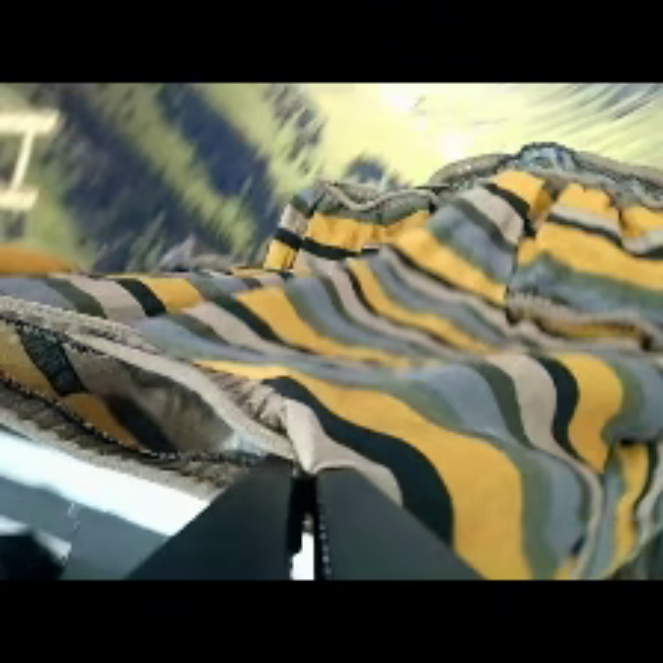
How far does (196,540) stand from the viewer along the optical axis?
109 mm

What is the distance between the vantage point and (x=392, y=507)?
123 millimetres

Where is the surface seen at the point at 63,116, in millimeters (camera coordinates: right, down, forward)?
(-279, -313, 845)

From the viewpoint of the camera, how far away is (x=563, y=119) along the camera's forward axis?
617 mm

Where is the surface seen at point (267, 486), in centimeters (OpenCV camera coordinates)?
(-0.4, 2.3, 13.2)

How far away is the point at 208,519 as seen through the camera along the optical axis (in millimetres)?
117

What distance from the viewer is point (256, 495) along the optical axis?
0.13 meters

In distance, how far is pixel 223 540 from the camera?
0.358 feet

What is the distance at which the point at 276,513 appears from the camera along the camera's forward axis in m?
0.12

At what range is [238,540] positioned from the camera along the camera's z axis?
109 millimetres

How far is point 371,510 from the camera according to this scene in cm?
12.1
